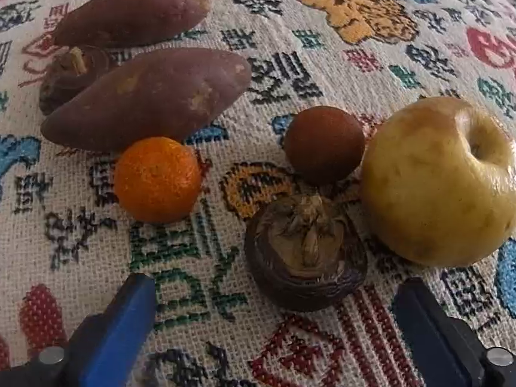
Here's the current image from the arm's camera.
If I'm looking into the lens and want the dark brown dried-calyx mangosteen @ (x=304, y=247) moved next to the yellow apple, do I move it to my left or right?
left
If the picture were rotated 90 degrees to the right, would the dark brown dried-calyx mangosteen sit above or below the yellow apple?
above
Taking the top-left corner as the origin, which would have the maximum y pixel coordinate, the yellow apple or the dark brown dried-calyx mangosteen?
the dark brown dried-calyx mangosteen
